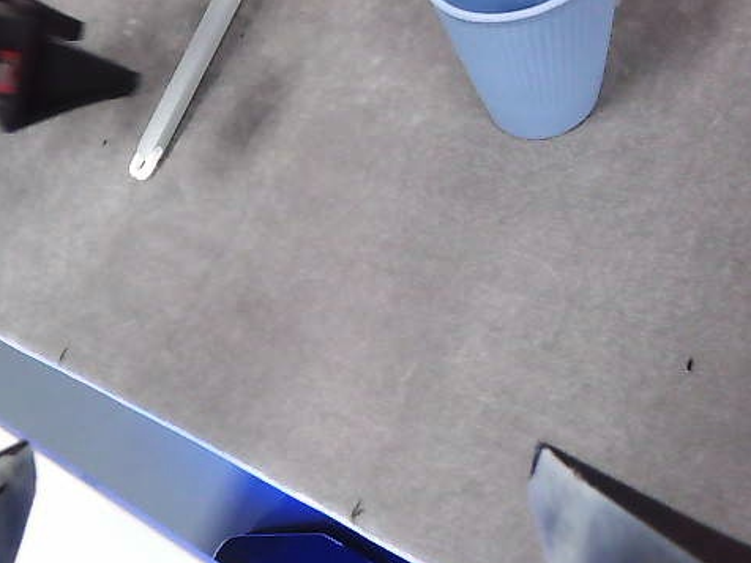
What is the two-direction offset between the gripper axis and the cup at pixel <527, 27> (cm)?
9.5 cm to the right / 7.9 cm up
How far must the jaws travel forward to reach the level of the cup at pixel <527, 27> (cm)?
Approximately 18.7 cm
